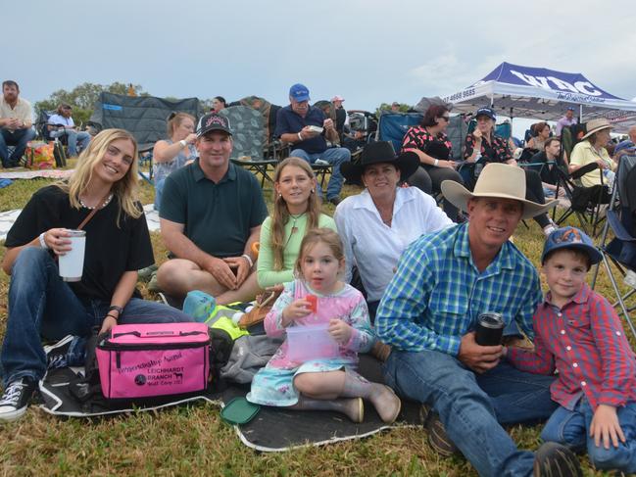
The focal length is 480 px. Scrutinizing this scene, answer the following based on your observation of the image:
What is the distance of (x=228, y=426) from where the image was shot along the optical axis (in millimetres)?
2314

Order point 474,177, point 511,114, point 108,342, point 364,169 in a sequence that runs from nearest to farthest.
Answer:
point 108,342, point 364,169, point 474,177, point 511,114

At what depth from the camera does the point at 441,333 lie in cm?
237

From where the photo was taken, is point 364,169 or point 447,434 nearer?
point 447,434

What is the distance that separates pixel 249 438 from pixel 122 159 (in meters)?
1.75

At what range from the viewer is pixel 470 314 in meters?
2.37

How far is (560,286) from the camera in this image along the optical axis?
228cm

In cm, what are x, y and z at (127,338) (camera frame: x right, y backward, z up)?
(-96, -244, -50)

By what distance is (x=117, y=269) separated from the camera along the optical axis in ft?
9.71

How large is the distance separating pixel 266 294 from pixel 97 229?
111 centimetres

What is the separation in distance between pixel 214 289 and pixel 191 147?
12.5ft

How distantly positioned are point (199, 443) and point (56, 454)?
0.61 meters

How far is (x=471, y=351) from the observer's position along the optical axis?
7.34ft

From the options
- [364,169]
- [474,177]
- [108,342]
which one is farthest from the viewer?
[474,177]

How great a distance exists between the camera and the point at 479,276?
91.7 inches

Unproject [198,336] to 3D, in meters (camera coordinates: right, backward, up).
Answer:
(-0.63, -2.56, -0.52)

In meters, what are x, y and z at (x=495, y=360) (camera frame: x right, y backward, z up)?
(0.83, -2.27, -0.57)

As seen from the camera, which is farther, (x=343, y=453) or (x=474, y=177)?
(x=474, y=177)

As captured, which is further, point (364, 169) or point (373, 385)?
point (364, 169)

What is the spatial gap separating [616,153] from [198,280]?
7.47m

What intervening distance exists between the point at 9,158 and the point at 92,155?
891cm

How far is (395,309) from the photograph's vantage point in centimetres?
230

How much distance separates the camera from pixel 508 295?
7.84ft
